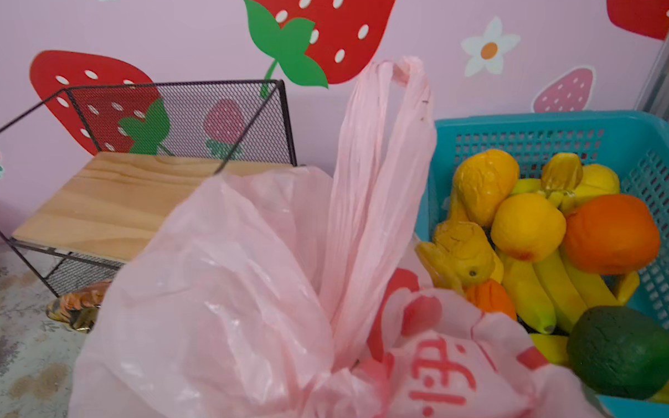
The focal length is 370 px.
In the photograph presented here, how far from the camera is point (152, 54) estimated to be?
46.7cm

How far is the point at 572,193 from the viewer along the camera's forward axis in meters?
0.454

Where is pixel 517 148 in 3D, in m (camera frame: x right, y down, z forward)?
(0.237, -0.073, 0.530)

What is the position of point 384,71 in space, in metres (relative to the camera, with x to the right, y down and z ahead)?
(0.015, -0.042, 0.128)

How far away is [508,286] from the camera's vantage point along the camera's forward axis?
0.413m

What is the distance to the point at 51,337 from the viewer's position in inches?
18.57

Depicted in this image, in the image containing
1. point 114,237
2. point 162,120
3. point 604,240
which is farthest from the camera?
point 162,120

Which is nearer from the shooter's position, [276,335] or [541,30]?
[276,335]

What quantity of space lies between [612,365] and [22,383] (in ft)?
2.081

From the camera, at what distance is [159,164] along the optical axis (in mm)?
431

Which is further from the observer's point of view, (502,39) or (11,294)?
(11,294)

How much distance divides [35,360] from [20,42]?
39.3 cm

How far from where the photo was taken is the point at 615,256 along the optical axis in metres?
0.382

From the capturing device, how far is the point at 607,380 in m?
0.302

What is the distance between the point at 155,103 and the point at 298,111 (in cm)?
20.0

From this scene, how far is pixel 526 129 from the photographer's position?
1.689ft

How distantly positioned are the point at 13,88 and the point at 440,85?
583 mm

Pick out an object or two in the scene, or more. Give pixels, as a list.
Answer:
- pink grocery bag (226,316)
